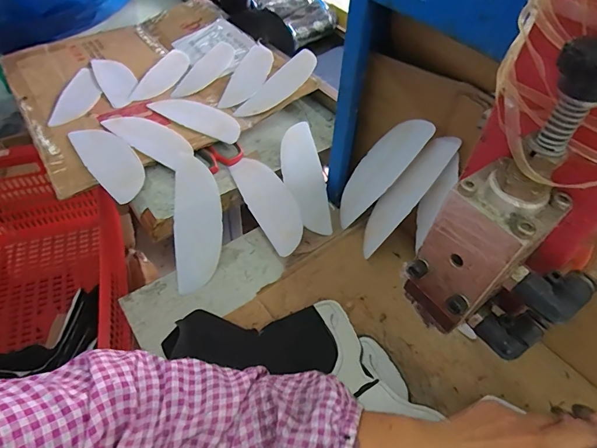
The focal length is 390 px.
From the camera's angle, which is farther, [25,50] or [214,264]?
[25,50]

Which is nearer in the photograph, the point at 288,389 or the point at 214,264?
the point at 288,389

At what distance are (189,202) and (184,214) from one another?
20 mm

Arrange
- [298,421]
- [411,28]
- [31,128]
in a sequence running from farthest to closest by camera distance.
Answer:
1. [31,128]
2. [411,28]
3. [298,421]

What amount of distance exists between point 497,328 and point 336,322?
32.5 centimetres

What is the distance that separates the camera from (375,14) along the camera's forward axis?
468mm

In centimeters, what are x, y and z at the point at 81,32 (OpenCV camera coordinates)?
(-50.0, -44.1, 90.7)

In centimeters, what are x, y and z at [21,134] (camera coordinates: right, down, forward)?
(-87.6, -28.3, 124.7)

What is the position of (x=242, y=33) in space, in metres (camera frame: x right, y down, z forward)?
(-0.127, -0.430, 0.889)

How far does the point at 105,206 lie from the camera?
0.700 metres

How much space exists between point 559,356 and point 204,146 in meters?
0.596

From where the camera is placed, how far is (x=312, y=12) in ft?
3.024

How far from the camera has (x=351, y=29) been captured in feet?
1.590

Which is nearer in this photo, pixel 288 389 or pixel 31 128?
pixel 288 389

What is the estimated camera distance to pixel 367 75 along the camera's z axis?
0.525m

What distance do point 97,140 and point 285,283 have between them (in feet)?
1.278

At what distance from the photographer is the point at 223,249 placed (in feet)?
1.993

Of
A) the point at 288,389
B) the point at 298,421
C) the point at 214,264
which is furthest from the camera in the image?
the point at 214,264

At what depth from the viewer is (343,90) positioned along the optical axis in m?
0.547

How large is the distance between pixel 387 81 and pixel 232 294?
0.358 meters

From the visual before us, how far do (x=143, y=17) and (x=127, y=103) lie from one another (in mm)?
437

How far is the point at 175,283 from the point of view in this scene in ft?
1.826

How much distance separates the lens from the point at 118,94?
0.765 m
